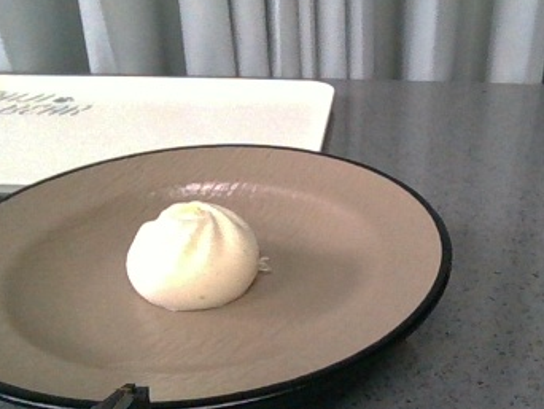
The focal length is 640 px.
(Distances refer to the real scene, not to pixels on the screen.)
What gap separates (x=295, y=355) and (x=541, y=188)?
0.289 meters

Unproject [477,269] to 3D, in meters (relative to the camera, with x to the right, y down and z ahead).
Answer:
(0.114, 0.036, 0.339)

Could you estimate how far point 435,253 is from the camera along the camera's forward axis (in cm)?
26.5

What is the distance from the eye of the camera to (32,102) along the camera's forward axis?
654 mm

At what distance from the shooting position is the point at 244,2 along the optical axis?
68.9 cm

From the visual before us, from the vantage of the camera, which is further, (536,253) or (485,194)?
(485,194)

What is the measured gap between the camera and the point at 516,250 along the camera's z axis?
357 mm

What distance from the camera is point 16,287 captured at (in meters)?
0.283

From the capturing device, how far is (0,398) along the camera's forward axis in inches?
7.80

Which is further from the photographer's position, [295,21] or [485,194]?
[295,21]

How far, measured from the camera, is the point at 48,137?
0.565 metres

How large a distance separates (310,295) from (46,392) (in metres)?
0.124

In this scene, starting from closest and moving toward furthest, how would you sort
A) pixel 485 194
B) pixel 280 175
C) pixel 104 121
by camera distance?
pixel 280 175 < pixel 485 194 < pixel 104 121

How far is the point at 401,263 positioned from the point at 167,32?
0.555 metres

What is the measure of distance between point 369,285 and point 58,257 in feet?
0.495

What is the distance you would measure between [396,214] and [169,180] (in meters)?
0.134

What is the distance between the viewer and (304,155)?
14.51 inches

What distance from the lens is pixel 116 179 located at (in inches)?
14.21

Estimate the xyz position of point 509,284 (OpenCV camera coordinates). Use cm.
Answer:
(12.7, 4.2, 32.5)

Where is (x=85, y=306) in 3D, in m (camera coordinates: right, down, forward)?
(-0.083, 0.046, 0.293)

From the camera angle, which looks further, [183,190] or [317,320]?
[183,190]

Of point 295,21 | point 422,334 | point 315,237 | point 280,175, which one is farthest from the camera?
point 295,21
